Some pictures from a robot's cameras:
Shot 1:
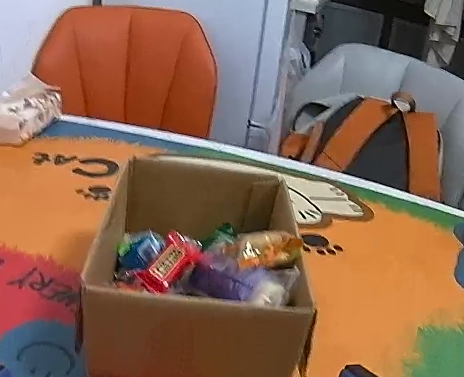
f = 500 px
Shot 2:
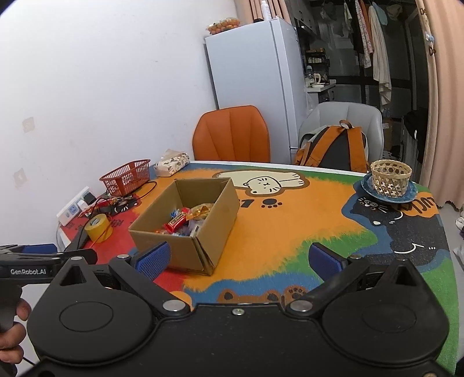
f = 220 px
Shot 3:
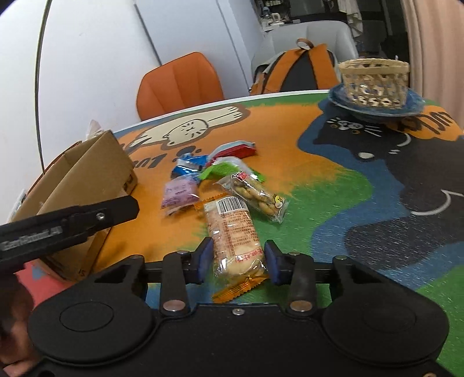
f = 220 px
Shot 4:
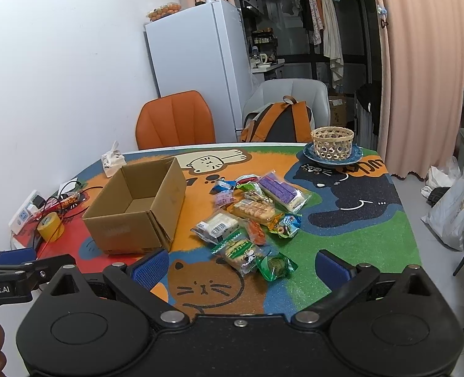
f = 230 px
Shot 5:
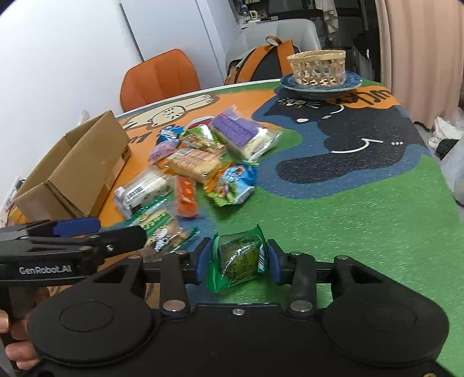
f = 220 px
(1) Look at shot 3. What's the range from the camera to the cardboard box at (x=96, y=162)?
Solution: 23.7 cm
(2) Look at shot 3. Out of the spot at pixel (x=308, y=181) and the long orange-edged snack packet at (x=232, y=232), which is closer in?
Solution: the long orange-edged snack packet at (x=232, y=232)
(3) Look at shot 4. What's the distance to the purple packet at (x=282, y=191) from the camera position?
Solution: 44.9 cm
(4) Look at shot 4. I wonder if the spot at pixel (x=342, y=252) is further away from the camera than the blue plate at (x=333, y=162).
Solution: no
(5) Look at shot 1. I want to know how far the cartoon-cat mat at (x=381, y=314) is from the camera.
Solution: 48.2 cm
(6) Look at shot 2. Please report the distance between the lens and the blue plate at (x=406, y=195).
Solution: 41.5 cm
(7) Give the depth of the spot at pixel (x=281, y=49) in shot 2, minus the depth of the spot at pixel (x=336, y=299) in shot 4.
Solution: 98.0 cm
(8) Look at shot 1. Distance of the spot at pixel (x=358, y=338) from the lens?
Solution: 44.5 cm
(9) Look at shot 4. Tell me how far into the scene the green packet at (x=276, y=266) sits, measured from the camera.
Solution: 29.6 cm
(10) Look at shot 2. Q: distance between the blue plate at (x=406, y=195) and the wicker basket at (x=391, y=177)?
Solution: 7.6 cm
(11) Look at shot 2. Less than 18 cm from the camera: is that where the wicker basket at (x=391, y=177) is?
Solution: no
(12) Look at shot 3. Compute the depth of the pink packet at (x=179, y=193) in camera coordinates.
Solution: 22.8 cm
